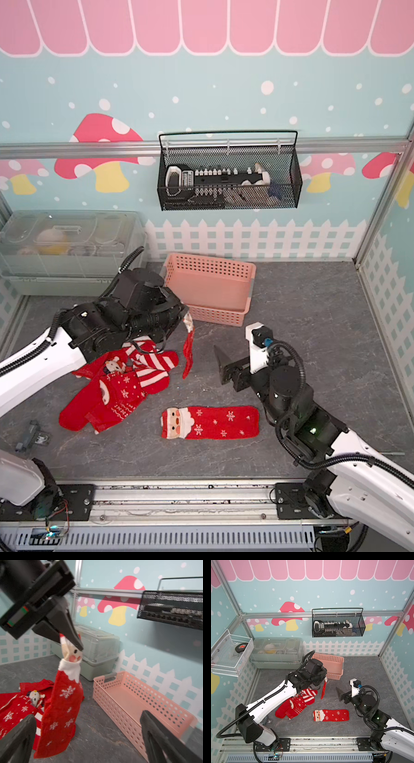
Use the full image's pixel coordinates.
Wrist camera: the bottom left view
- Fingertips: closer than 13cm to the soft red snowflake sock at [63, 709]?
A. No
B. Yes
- B. Yes
